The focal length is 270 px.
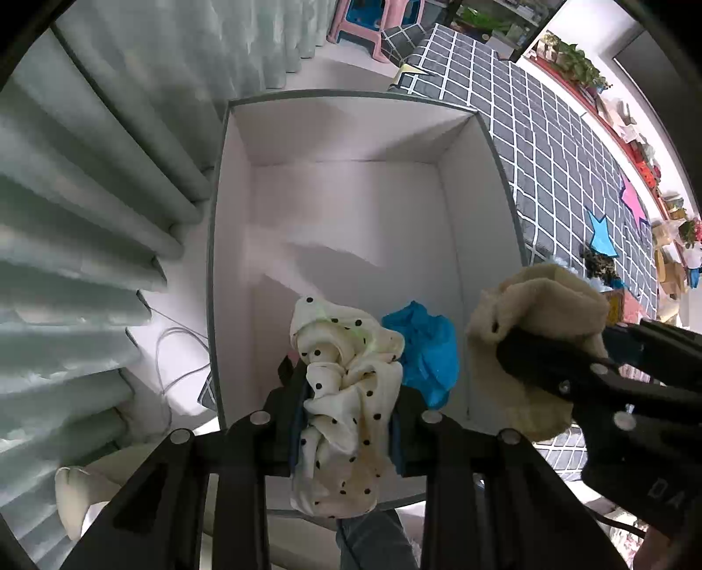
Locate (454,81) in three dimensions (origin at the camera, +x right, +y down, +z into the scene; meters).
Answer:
(0.176, -0.345, 0.298)

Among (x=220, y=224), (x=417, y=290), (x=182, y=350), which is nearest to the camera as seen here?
(x=220, y=224)

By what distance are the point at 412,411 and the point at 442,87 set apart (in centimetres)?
43.3

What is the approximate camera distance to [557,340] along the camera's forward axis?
0.076 m

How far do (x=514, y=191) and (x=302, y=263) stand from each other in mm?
290

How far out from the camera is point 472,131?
0.609 ft

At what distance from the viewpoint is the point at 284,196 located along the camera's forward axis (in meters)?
0.245

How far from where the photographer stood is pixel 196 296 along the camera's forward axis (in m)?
0.756

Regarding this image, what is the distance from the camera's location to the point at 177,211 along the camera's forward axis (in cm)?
67.0

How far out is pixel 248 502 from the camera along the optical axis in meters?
0.043

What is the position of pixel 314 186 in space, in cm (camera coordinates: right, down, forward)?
(-3.0, -11.1, 25.0)

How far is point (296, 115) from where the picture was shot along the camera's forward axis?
179 millimetres

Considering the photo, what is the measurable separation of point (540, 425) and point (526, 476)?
0.049 meters

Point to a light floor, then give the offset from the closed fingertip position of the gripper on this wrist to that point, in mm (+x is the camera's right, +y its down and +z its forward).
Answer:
(351, 70), offset (32, -1139, 831)

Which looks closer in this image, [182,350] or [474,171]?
[474,171]

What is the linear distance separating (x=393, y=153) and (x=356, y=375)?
24.0 centimetres

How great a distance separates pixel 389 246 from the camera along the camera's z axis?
0.823ft

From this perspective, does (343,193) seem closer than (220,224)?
No
